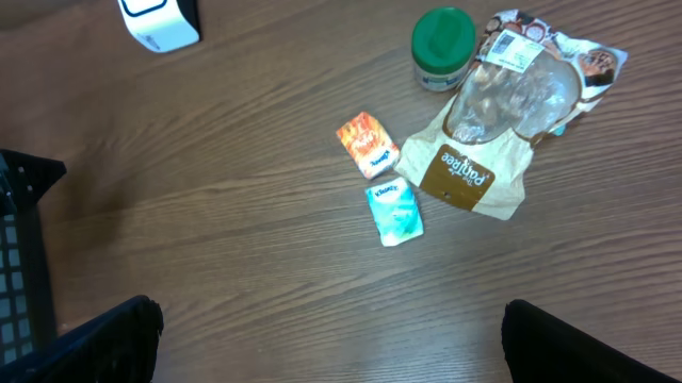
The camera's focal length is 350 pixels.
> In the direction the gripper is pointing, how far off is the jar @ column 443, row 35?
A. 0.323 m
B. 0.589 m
A. 0.323 m
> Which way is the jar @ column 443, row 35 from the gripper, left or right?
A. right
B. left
A. right
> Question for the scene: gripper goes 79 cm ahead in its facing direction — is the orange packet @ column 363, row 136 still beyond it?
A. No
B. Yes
A. No
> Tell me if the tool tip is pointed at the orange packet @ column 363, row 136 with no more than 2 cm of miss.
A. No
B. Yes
A. No
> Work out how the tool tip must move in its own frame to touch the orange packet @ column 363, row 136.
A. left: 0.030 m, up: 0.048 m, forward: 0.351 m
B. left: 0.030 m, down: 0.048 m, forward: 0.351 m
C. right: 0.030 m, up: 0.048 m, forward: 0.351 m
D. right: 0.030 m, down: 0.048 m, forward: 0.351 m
D. right: 0.030 m, down: 0.048 m, forward: 0.351 m
